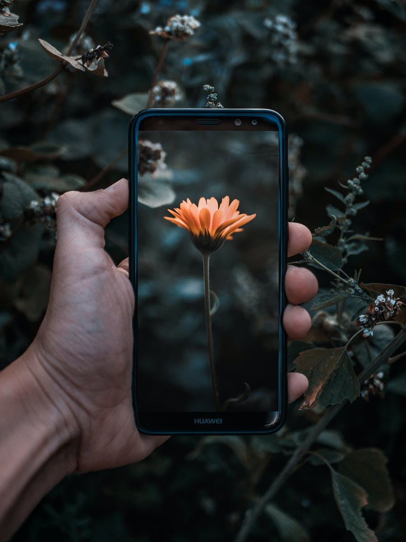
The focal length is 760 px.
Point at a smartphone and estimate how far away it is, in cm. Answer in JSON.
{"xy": [207, 271], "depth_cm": 36.3}
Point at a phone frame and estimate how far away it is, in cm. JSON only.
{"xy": [282, 268], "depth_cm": 34.1}
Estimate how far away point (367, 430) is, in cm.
42.9
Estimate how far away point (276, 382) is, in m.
0.349
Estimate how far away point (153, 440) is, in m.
0.347
